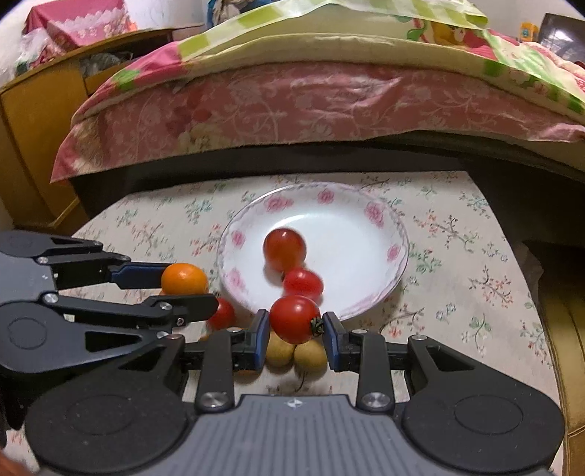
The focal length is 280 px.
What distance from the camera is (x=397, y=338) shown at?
20.7 cm

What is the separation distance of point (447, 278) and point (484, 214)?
12.8 cm

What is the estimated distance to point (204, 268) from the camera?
292 millimetres

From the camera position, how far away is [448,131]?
32.1cm

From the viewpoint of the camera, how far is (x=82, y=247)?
0.146 meters

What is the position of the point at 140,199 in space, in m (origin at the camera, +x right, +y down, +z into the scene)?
(-0.255, -0.067, 0.413)

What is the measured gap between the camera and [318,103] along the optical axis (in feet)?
1.083

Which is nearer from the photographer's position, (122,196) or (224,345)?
(224,345)

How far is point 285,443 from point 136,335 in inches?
3.34

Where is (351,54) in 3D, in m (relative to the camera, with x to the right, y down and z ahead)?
(0.077, -0.244, 0.301)

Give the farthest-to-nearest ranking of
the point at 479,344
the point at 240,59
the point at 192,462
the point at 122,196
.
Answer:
the point at 122,196 → the point at 240,59 → the point at 479,344 → the point at 192,462

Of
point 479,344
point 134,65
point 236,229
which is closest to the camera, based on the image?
point 479,344

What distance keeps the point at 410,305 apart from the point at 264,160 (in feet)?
0.910

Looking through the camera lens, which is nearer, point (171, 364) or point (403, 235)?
point (171, 364)

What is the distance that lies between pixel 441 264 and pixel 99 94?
0.569 meters

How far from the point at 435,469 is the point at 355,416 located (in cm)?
2.1

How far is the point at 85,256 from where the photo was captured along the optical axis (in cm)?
13.5

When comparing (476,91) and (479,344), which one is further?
(476,91)

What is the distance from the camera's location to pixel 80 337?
7.7 cm

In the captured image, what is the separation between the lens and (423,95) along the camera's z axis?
296mm

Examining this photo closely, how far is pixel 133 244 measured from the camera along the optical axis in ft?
1.097

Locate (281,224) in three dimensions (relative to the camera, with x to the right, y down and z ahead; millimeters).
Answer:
(-13, -15, 313)

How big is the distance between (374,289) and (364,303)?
0.085 ft
